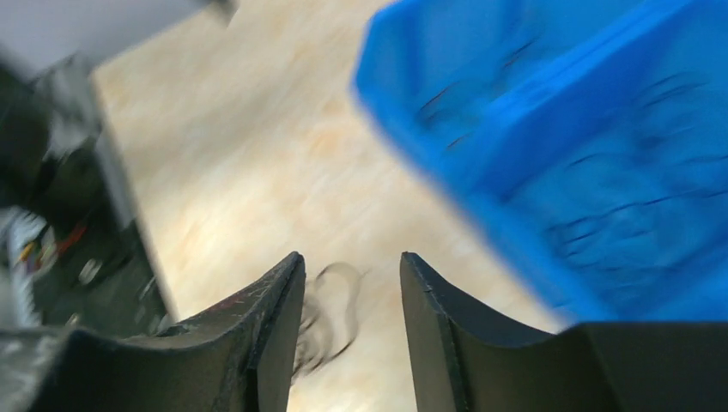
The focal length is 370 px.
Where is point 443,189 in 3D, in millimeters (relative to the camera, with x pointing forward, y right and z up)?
(313, 66, 16)

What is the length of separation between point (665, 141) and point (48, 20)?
77.5 cm

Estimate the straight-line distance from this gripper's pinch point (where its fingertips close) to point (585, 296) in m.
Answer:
0.171

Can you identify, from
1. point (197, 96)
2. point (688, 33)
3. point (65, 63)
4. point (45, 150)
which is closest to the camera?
point (688, 33)

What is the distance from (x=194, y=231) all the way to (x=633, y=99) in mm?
440

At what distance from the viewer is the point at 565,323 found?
0.255m

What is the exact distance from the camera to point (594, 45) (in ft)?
0.840

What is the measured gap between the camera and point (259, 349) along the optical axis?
7.7cm

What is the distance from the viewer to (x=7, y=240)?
41.1cm

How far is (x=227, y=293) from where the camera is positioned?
1.112 ft

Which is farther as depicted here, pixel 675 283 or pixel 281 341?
pixel 675 283

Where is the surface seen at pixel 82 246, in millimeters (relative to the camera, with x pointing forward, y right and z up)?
(383, -294, -40)

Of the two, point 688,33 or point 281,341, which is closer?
point 281,341

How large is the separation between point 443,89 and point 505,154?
16.8 centimetres

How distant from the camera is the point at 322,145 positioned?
402 millimetres

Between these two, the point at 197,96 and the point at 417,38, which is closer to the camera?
the point at 417,38

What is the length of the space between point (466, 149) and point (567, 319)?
13.6 cm

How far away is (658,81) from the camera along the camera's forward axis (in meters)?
0.319

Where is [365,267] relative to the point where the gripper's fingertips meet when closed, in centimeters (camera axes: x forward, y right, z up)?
(17.9, 0.5, -3.1)

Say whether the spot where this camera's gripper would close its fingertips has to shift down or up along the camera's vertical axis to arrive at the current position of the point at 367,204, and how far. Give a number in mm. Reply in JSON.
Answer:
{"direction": "up", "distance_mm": 24}

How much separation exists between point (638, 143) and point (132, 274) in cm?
49.5

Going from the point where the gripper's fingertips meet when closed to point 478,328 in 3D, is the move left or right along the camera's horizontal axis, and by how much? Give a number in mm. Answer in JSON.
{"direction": "right", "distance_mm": 27}

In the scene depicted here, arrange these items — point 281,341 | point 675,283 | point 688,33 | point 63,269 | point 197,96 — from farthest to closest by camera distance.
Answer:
point 197,96, point 63,269, point 688,33, point 675,283, point 281,341

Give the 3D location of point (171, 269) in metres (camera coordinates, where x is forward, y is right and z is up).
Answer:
(0.362, -0.189, -0.060)

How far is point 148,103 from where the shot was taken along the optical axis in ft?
1.602

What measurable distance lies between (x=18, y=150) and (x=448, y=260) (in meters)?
0.375

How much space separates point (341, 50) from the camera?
1.544 feet
